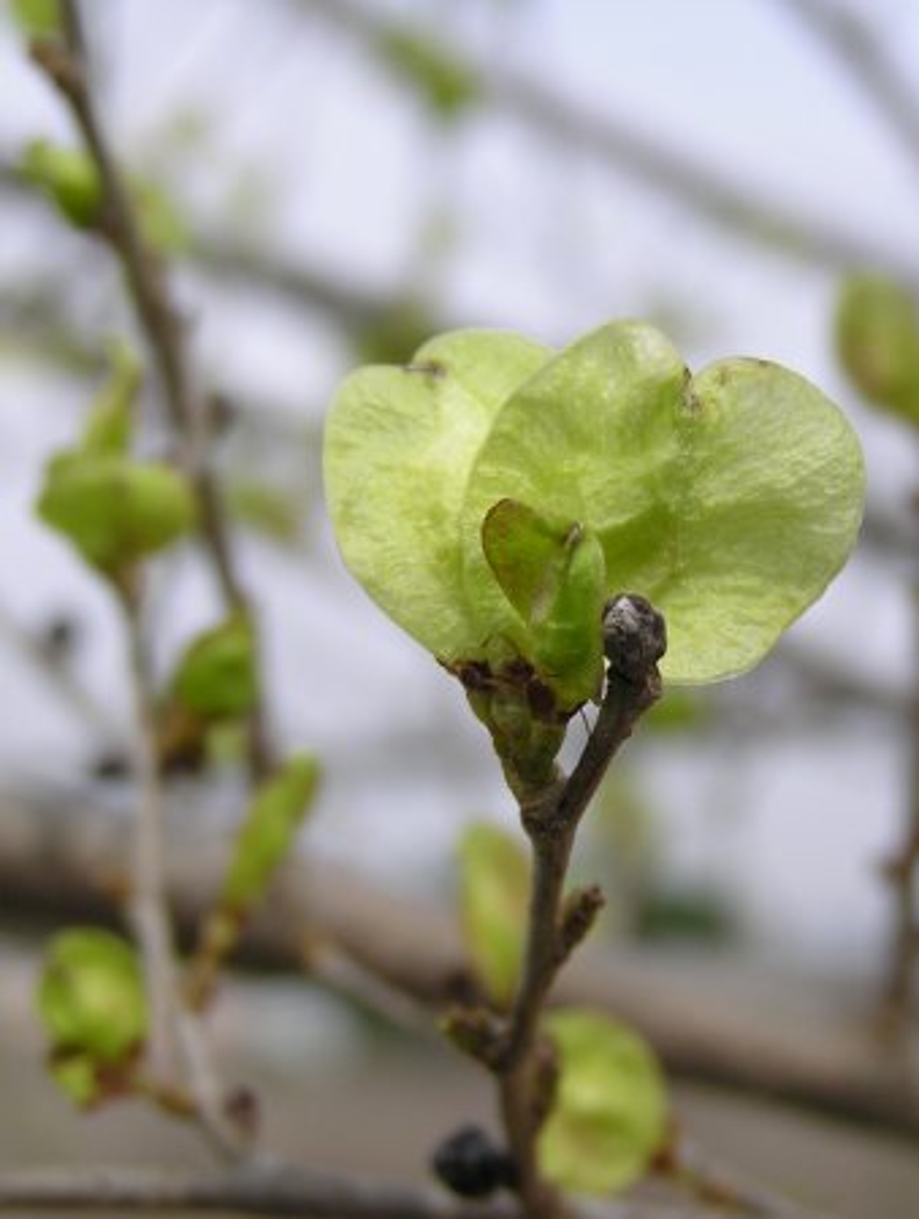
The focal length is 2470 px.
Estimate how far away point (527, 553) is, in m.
0.124
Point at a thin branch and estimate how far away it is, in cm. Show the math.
Position in the image: (155, 922)
Edge pixels: (123, 597), (215, 1149)
Span in pixels = √((215 - 123)² + (1149 - 597)²) = 560 px
Real span ≈ 4.3 cm
Distance from the camera = focal length · real span / span in pixels = 2470 · 4.3 / 560 = 19.0 cm
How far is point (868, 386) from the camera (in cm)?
21.3
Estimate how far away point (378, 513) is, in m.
0.133
